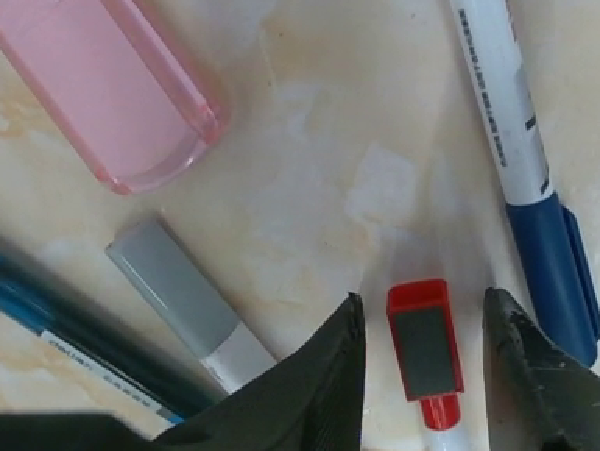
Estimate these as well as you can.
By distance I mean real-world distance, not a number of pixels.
The point at column 334, row 156 and the point at column 130, row 273 sit about 0.048 m from each other.
Looking through the camera, the point at column 27, row 394 is about 0.175 m away.
By my estimate, the point at column 309, row 108 is 0.138 m from the camera.
The range from the camera to the point at column 234, row 398 is 0.092 m.
